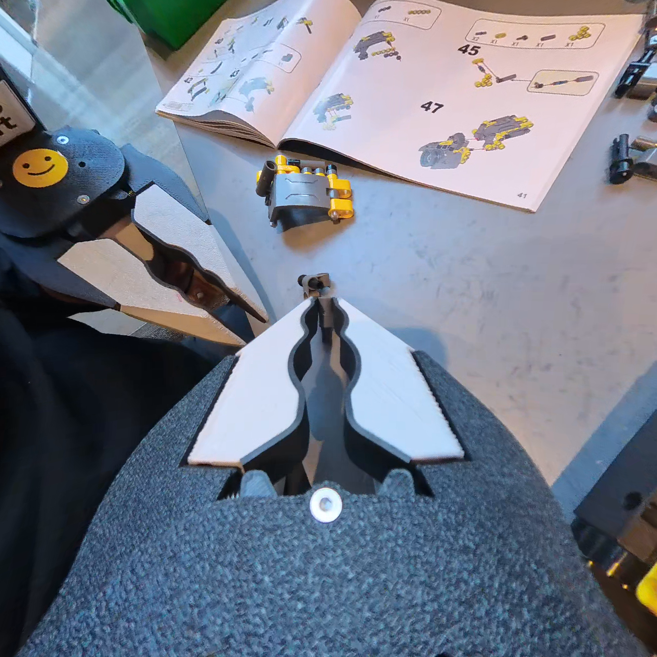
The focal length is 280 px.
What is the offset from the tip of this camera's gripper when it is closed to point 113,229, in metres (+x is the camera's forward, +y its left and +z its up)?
(0.013, 0.129, 0.046)

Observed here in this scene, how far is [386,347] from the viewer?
0.10 meters

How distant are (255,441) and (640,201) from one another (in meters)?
0.19

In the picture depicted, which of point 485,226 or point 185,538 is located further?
point 485,226

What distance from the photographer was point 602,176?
131mm

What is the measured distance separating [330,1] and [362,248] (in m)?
0.21

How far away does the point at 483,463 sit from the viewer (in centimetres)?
6.3

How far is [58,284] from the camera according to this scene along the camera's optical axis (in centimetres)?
13.7

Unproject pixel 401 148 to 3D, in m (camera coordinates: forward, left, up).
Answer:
(0.170, -0.045, 0.111)

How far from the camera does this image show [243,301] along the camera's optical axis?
0.495ft

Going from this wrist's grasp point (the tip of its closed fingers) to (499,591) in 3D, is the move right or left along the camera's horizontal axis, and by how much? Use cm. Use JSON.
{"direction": "right", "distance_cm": 2.6}

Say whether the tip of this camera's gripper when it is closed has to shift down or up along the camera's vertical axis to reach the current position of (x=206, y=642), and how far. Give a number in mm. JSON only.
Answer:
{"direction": "down", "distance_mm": 56}

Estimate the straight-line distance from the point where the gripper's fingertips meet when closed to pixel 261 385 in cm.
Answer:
7.9

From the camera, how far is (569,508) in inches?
4.03

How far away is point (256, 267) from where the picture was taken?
0.19 metres

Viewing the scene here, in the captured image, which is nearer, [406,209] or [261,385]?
[261,385]

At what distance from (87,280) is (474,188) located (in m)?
0.21

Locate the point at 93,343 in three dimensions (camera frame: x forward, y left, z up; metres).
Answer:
(0.209, 0.178, -0.011)

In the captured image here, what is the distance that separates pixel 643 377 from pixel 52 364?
307 mm

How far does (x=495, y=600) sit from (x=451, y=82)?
0.787ft

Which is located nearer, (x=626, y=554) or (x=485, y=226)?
(x=626, y=554)

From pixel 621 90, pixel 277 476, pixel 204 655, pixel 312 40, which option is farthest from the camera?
pixel 312 40

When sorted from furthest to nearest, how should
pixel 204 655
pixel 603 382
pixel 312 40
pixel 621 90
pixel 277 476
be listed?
pixel 312 40, pixel 621 90, pixel 603 382, pixel 277 476, pixel 204 655

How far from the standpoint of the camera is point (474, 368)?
0.415 ft

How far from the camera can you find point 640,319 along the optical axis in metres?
0.11

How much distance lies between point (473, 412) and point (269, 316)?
128 mm

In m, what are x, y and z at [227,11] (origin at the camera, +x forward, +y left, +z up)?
(0.308, 0.112, 0.354)
